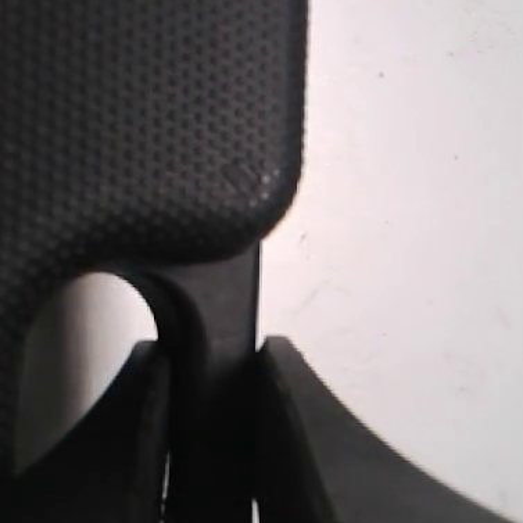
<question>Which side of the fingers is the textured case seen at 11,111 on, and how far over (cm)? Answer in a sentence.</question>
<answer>Seen from the wrist camera, the textured case seen at 11,111 is offset from the fingertips by 2.4 cm left.</answer>
